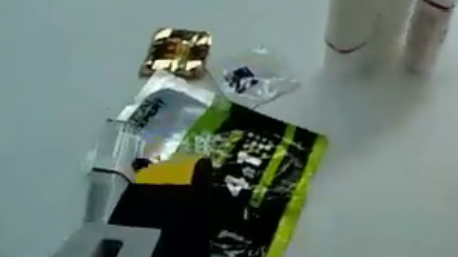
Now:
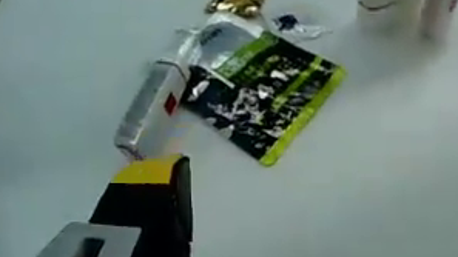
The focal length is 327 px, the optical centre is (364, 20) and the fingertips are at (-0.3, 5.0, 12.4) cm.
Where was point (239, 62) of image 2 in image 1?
[194, 146]
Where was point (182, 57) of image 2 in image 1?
[123, 156]
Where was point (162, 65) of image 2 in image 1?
[101, 174]
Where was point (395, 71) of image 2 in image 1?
[382, 127]
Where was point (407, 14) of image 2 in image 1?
[386, 47]
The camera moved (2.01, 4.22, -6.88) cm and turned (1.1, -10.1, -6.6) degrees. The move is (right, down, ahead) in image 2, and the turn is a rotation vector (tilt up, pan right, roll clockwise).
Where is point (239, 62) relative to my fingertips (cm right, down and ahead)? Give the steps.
In image 1: (194, 146)
Lens distortion: too large to triangulate
Depth by eye ≈ 27.8 cm
Right of the camera ≈ -11.2 cm
Down from the camera ≈ 3.8 cm
Offset = (right, down, depth) - fingertips = (-11.2, 3.8, 27.8) - (-0.3, 5.0, 12.4) = (-10.9, -1.2, 15.4) cm
Would closing now pinch that exact spot? no
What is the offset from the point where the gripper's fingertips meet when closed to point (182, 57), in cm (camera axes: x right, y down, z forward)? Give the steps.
In image 1: (123, 156)
Lens distortion: too large to triangulate
Depth by eye ≈ 23.9 cm
Right of the camera ≈ -15.0 cm
Down from the camera ≈ 3.1 cm
Offset = (right, down, depth) - fingertips = (-15.0, 3.1, 23.9) - (-0.3, 5.0, 12.4) = (-14.7, -1.9, 11.5) cm
Would closing now pinch that exact spot? no
